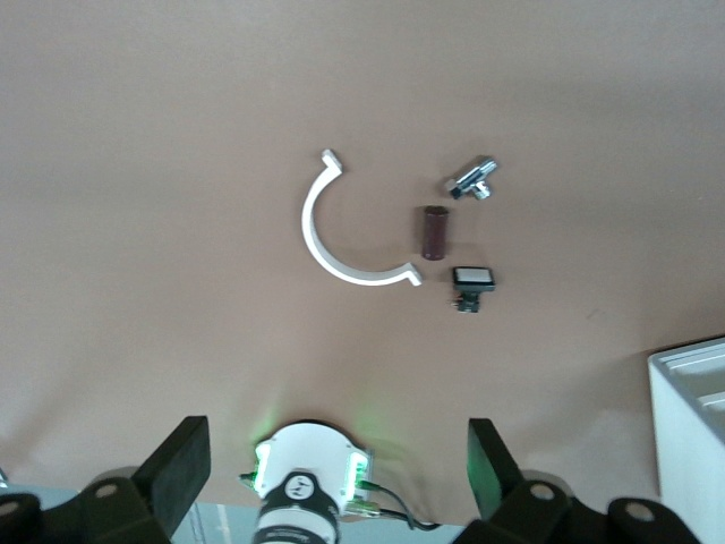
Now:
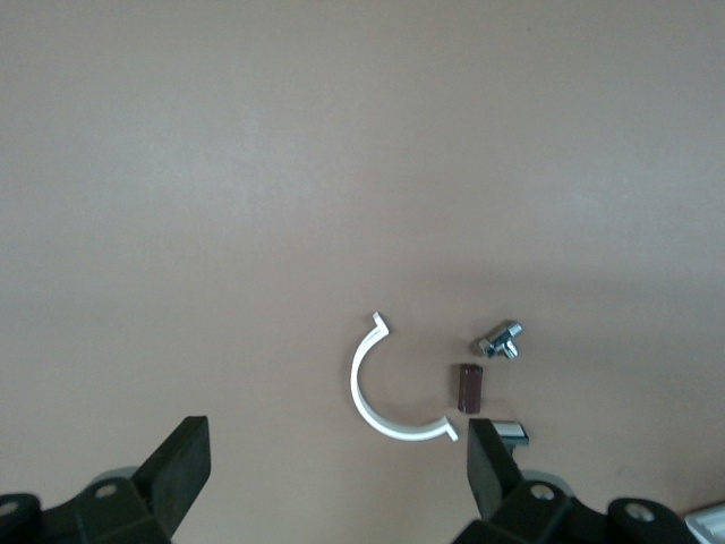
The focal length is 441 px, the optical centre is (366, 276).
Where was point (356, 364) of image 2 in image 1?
[307, 209]
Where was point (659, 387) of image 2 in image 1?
[650, 230]
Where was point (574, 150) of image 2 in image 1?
out of view
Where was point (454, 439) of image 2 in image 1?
[417, 285]
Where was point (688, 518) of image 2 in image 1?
[651, 358]
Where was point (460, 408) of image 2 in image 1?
[424, 255]
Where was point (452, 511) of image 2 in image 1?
[417, 350]
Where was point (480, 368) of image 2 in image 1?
[447, 212]
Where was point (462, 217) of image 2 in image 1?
[428, 20]
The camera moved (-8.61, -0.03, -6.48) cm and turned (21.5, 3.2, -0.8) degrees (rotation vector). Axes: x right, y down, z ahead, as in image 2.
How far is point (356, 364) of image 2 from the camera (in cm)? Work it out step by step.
Match in image 1: (307, 209)
Lens distortion: small
Corrected for the turn = (307, 209) rotated by (-21.5, -3.2, 0.8) degrees = (280, 376)
Shift in x = 280 - 356 = -76 px
Pixels from centre = 280 - 366 = -86 px
Depth = (focal length × move right - pixels from centre × move ahead) / shift = (441 × (-8.61) - (-86) × (-6.48)) / (-76) = (-3797.01 - 557.28) / (-76) = -4354.29 / (-76) = 57.3 cm
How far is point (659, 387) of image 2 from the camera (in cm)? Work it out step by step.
Match in image 1: (650, 230)
Lens distortion: small
Corrected for the turn = (650, 230) rotated by (-21.5, -3.2, 0.8) degrees = (624, 401)
Shift in x = 624 - 659 = -35 px
Pixels from centre = 624 - 366 = 258 px
Depth = (focal length × move right - pixels from centre × move ahead) / shift = (441 × (-8.61) - 258 × (-6.48)) / (-35) = (-3797.01 - (-1671.84)) / (-35) = -2125.17 / (-35) = 60.7 cm
